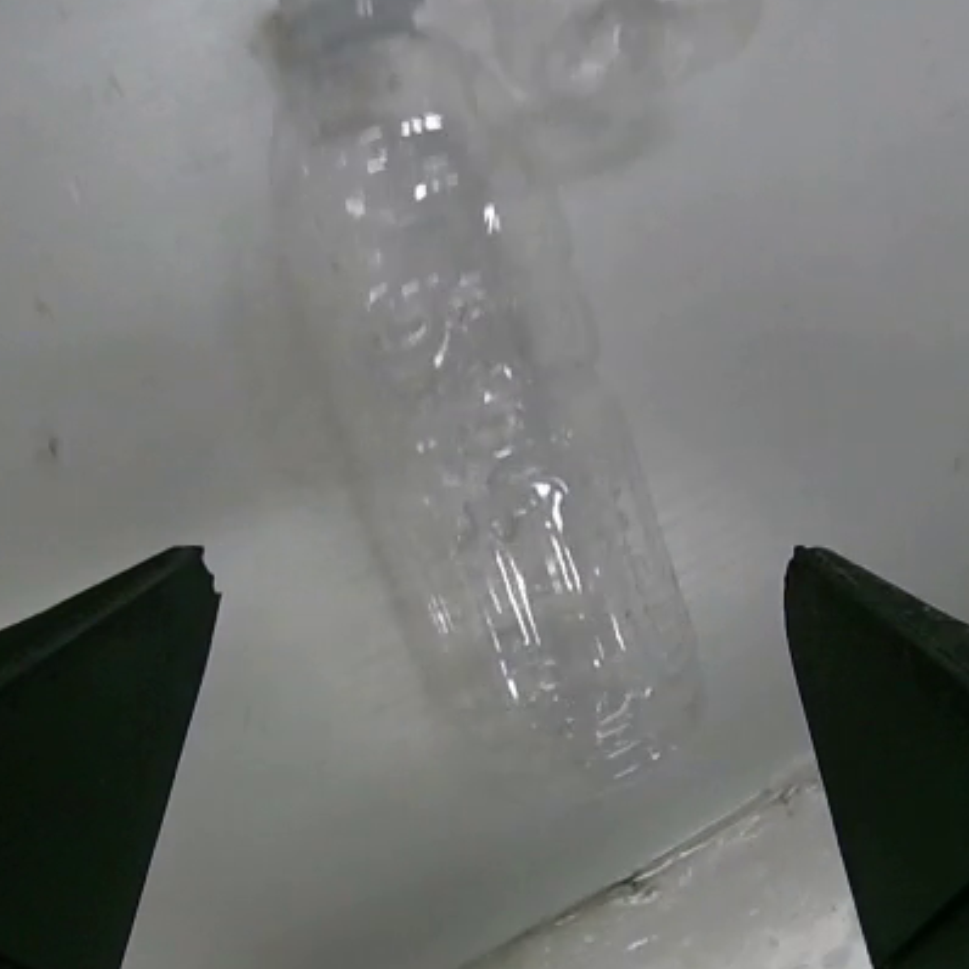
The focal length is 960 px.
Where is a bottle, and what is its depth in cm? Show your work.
Position in the image: (424, 247)
Edge pixels: (326, 384), (581, 300)
Size in pixels = sqrt((581 - 326)**2 + (384 - 300)**2) = 268 px
True size ~ 7.1 cm
Depth = focal length * true size / size in pixels = 960 * 7.1 / 268 = 25.4 cm
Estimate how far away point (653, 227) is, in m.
0.26
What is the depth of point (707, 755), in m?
0.28
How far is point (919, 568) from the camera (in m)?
0.30
